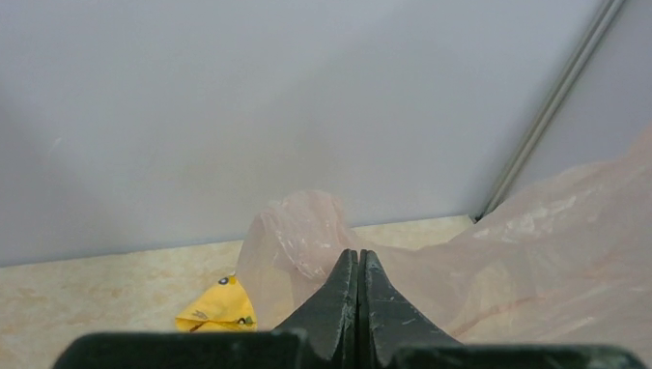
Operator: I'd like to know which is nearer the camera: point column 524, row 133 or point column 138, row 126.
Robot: Point column 138, row 126.
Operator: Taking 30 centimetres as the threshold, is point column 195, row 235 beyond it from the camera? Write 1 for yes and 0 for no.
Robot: 1
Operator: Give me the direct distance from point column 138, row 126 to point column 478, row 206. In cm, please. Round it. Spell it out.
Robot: Eighty-five centimetres.
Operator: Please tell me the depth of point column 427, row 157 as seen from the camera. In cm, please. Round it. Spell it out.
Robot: Ninety-three centimetres.
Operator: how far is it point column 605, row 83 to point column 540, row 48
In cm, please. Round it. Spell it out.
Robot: Fifteen centimetres.
